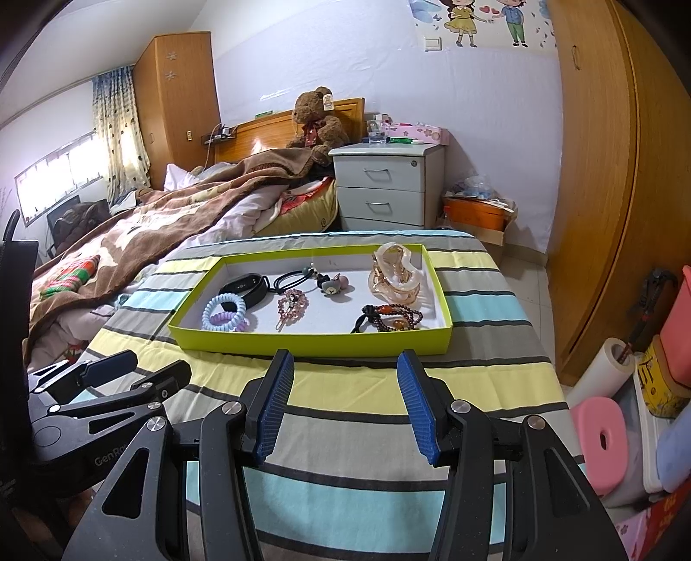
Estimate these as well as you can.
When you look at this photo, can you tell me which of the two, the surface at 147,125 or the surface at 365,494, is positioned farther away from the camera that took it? The surface at 147,125 is deeper.
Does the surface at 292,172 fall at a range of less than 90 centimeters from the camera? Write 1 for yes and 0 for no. 0
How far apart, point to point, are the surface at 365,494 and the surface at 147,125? Somewhere around 289.8 centimeters.
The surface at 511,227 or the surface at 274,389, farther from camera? Probably the surface at 511,227.
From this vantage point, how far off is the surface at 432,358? Around 21.7 centimeters.
